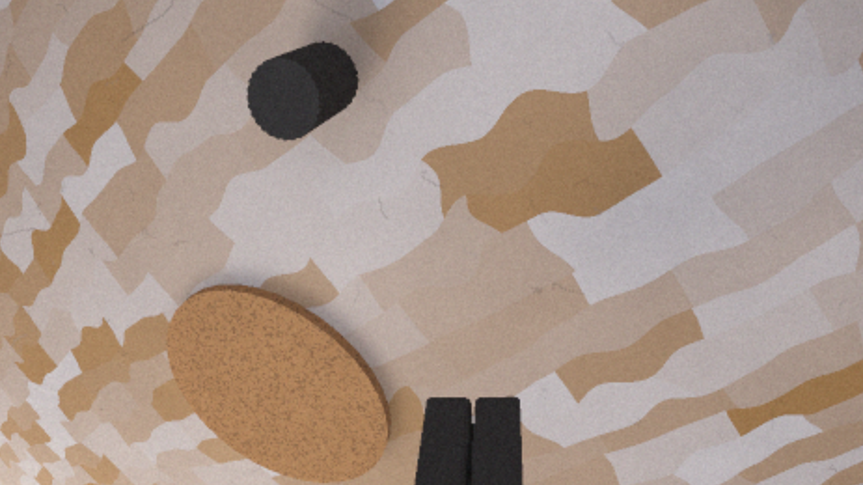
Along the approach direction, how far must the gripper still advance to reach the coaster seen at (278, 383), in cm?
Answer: About 4.2 centimeters, forward only.
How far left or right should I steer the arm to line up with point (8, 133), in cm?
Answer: Close to 18.8 centimeters to the left.
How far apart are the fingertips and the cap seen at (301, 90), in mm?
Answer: About 87 millimeters from the cap seen at (301, 90).
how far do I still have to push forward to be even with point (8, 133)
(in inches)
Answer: 2.6 inches in the pointing direction.
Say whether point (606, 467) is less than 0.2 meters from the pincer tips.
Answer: Yep.
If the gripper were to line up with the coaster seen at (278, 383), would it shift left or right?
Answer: Left, judging by the image.
